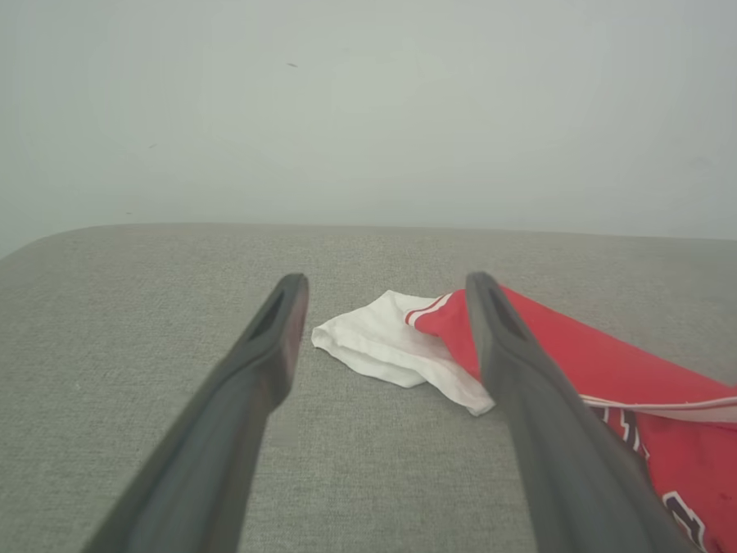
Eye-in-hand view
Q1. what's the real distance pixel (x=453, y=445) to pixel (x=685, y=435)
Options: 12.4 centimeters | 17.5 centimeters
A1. 12.4 centimeters

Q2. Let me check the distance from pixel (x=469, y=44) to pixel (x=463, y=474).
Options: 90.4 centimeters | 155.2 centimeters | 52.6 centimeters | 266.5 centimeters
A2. 52.6 centimeters

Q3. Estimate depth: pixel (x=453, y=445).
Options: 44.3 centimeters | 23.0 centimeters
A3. 23.0 centimeters

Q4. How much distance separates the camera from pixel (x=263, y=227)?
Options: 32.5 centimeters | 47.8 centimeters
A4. 47.8 centimeters

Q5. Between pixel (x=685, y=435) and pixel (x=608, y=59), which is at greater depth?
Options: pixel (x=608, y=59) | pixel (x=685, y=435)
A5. pixel (x=608, y=59)

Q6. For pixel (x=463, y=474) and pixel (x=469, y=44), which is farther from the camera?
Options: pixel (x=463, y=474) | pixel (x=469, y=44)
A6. pixel (x=469, y=44)

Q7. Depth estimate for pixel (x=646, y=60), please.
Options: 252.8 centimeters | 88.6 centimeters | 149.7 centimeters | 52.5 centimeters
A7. 52.5 centimeters

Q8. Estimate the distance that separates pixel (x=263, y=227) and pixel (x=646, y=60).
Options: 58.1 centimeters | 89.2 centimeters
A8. 58.1 centimeters

